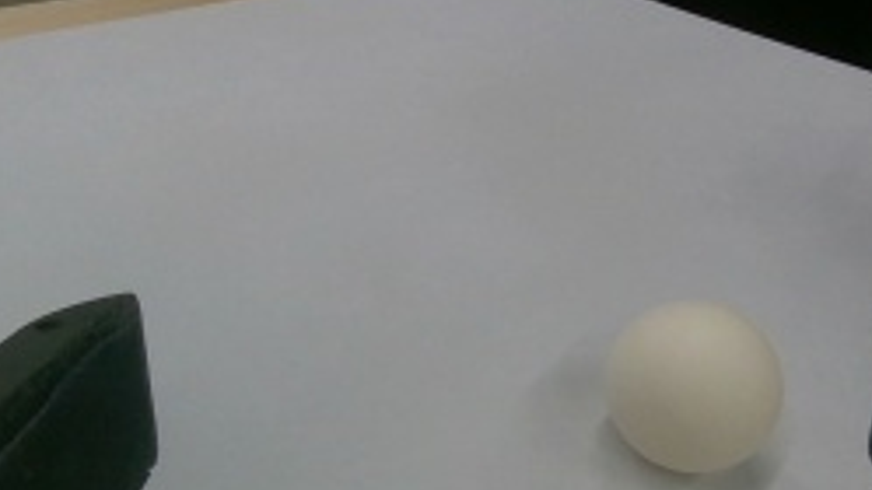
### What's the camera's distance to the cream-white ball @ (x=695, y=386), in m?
0.163

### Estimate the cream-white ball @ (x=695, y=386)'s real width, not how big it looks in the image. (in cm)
3.8

